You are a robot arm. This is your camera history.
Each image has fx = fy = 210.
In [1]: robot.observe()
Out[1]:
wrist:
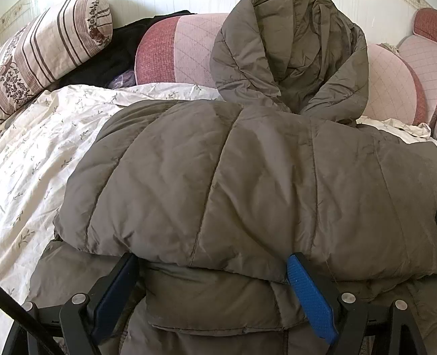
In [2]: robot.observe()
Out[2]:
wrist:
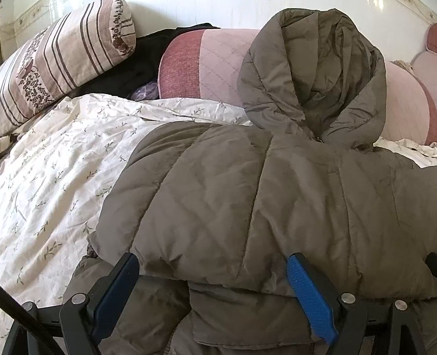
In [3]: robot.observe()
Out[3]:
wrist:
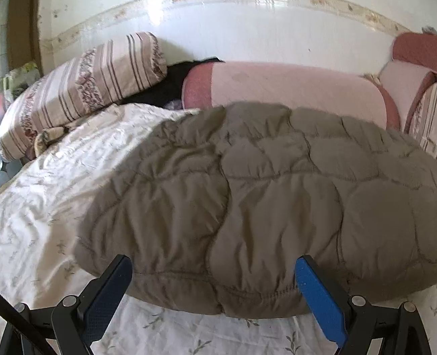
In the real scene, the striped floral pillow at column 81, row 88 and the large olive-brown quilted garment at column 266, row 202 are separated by 70.2cm, point to point.
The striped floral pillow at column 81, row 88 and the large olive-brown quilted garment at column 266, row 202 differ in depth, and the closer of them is the large olive-brown quilted garment.
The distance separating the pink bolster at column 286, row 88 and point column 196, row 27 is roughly 50.8cm.
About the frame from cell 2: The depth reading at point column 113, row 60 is 39.0cm.
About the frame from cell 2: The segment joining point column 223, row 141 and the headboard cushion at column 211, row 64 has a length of 26.2cm.
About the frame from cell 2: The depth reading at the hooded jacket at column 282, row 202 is 12.9cm.
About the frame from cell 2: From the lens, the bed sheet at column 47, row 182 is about 25.6cm away.
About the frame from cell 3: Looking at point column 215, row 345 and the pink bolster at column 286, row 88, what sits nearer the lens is point column 215, row 345.
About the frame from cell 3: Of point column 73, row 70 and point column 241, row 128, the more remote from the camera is point column 73, row 70.
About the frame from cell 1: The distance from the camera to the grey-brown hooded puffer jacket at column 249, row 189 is 11.8cm.
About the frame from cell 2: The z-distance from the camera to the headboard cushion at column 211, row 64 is 36.9cm.
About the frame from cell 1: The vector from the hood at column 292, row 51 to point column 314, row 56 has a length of 4.3cm.
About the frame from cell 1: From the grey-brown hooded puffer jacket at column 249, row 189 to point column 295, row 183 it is 3.1cm.
